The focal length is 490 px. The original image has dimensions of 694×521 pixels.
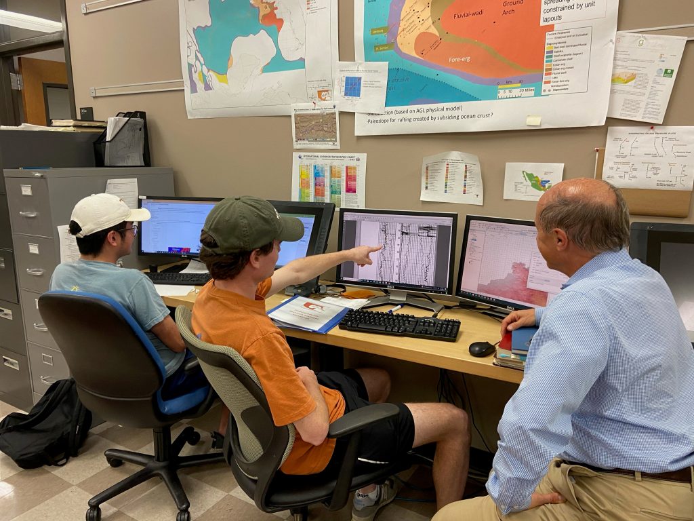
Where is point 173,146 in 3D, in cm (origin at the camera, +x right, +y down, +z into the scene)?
(-107, -70, 299)

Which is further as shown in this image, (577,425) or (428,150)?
(428,150)

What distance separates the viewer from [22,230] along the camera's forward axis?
253cm

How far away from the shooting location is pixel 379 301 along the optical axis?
211 centimetres

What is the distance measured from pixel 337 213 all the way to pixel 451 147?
0.67m

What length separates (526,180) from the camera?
6.47ft

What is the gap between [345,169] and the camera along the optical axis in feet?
7.86

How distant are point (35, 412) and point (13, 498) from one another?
407 millimetres

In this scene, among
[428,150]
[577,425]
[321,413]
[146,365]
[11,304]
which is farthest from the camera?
[11,304]

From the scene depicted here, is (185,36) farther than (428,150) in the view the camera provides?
Yes

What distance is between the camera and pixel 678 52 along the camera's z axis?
1650 mm

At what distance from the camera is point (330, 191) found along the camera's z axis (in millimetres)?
2461

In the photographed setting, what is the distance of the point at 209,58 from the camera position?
2.69 m

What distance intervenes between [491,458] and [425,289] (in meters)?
0.86

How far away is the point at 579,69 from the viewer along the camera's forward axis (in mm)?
1795

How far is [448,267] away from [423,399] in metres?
0.76

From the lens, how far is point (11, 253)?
8.57ft

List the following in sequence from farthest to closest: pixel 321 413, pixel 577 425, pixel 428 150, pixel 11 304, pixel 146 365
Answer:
pixel 11 304, pixel 428 150, pixel 146 365, pixel 321 413, pixel 577 425

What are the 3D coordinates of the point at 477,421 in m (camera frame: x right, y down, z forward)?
(0.61, 0.75, 2.27)

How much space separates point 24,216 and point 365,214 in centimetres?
177

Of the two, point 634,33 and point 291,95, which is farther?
point 291,95

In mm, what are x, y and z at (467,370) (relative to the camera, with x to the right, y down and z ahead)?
(386, 352, 1561)

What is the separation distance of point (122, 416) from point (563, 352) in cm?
156
